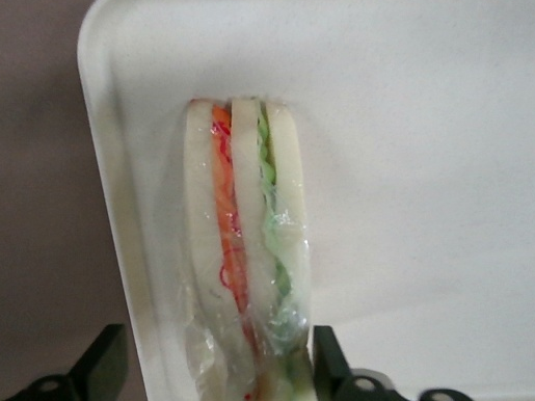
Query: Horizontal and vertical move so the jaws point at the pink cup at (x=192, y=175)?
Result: pink cup not found
